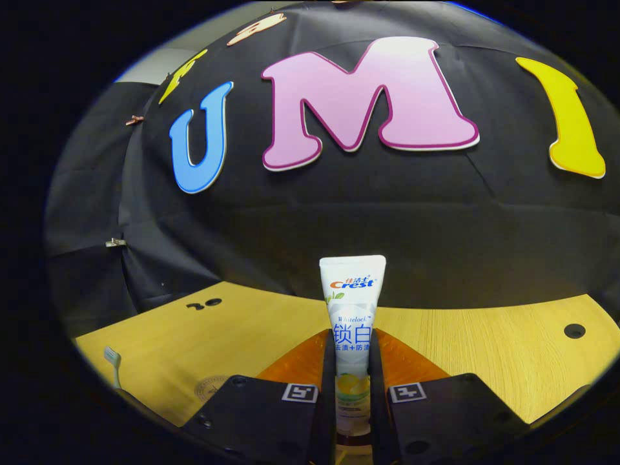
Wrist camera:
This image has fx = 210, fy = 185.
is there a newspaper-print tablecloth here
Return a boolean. false
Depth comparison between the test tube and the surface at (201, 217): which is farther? test tube not visible
camera to the surface at (458, 106) distance pls
I need it in cm. 18.8cm
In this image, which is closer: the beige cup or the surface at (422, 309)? not in frame
camera to the toothpaste tube distance pls
I need it in cm. 11.5cm
